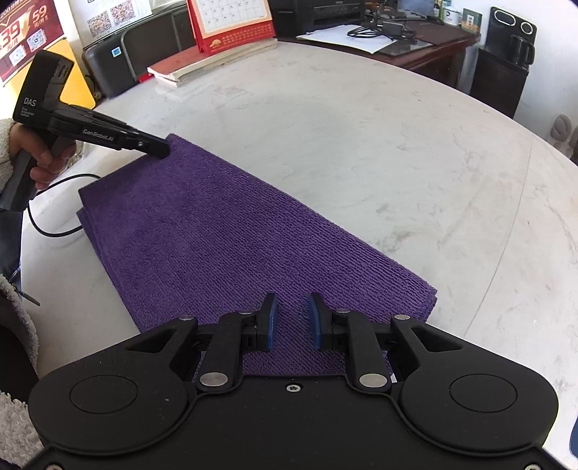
the surface at x=359, y=81 camera range: 40.0 cm.
dist the surface at x=359, y=81 to the surface at x=516, y=255: 36.6 cm.
the surface at x=171, y=333–the surface at x=122, y=277 distance: 14.3 cm.
Euclidean distance the surface at x=337, y=234 to the surface at x=209, y=330: 12.0 cm.
distance camera to the surface at x=516, y=255: 19.4 cm.
